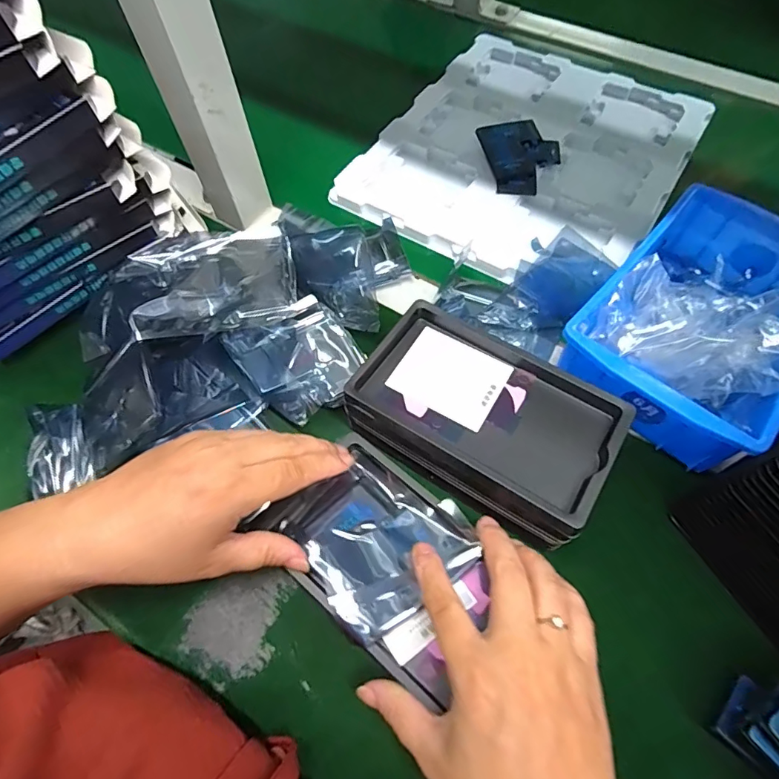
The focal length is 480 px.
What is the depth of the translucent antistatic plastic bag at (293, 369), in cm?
36.6
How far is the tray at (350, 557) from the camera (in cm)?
28.8
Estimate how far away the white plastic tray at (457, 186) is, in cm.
47.6
